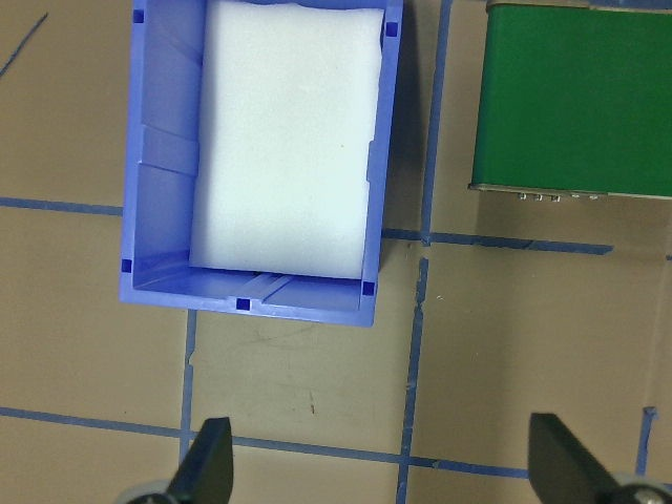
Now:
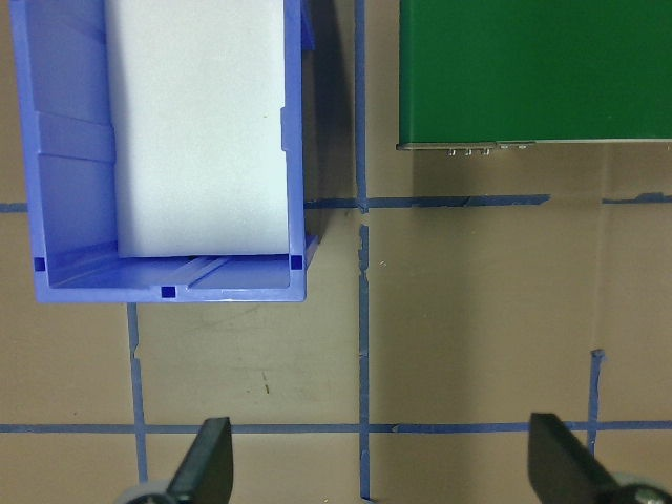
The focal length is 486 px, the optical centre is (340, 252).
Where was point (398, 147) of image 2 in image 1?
[470, 186]
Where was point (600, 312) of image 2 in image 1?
[655, 369]
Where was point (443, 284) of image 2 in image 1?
[498, 323]
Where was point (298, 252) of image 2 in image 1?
[371, 279]
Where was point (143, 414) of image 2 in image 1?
[189, 420]
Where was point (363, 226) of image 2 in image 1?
[424, 259]
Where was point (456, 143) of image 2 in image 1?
[529, 188]
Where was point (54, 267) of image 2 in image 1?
[138, 269]
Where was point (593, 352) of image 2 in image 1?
[645, 409]
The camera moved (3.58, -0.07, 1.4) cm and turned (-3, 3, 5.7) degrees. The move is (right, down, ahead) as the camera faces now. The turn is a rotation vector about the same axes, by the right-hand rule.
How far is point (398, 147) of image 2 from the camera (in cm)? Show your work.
In image 1: (470, 186)
Lens distortion: small
Corrected for the turn = (470, 186) rotated by (3, -3, -5.7) degrees = (436, 150)
Disparity in x = 436 - 398 = 38 px
Pixels from centre = 436 - 340 = 96 px
Depth = (focal length · move right - pixels from centre · move ahead) / disparity = (486 · 3.58 - 96 · 1.4) / 38 = (1739.88 - 134.4) / 38 = 1605.48 / 38 = 42.2 cm
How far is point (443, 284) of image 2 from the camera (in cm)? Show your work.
In image 1: (498, 323)
Lens distortion: small
Corrected for the turn = (498, 323) rotated by (3, -3, -5.7) degrees = (474, 282)
Disparity in x = 474 - 443 = 31 px
Pixels from centre = 474 - 340 = 134 px
Depth = (focal length · move right - pixels from centre · move ahead) / disparity = (486 · 3.58 - 134 · 1.4) / 31 = (1739.88 - 187.6) / 31 = 1552.28 / 31 = 50.1 cm
